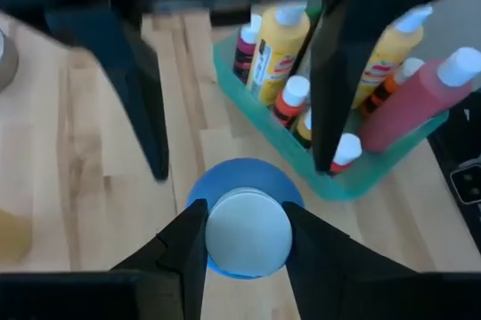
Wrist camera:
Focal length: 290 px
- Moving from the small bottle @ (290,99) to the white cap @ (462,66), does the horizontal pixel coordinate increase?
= yes
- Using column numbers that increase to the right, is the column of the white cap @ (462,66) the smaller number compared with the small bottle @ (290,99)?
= no
